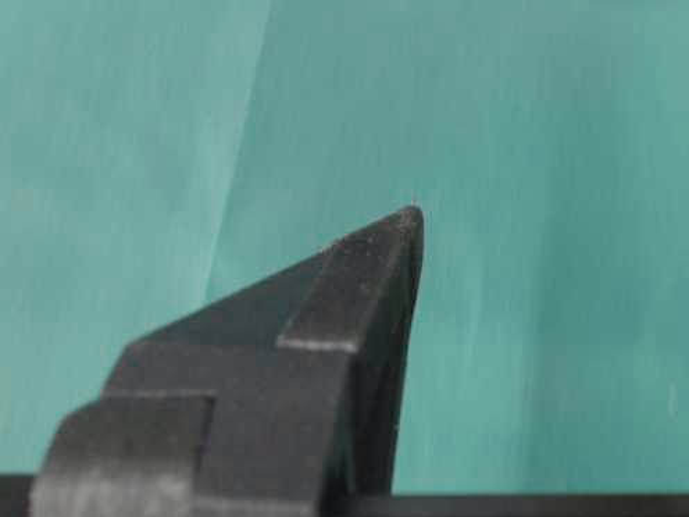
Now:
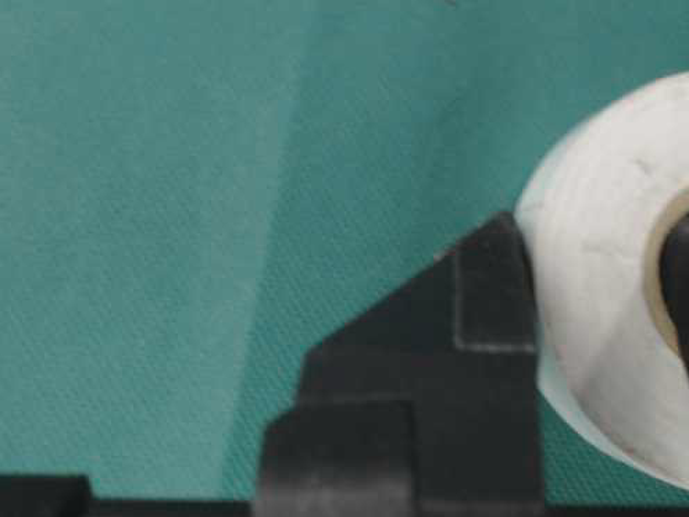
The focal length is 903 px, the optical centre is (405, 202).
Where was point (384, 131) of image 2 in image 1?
out of view
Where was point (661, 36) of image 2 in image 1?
out of view
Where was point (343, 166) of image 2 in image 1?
out of view
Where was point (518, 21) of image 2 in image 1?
out of view
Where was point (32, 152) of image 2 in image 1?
out of view
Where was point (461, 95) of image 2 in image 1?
out of view
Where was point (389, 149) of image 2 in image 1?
out of view
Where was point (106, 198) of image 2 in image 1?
out of view
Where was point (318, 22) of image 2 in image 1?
out of view
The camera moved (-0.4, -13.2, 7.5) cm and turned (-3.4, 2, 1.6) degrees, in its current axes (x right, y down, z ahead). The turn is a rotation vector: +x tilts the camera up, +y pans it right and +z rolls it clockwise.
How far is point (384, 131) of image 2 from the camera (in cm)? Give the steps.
Match in image 1: out of view, so can't triangulate
Depth by eye ~ 17.2 cm
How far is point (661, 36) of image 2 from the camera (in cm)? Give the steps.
Match in image 1: out of view, so can't triangulate
Depth by eye ~ 18.4 cm
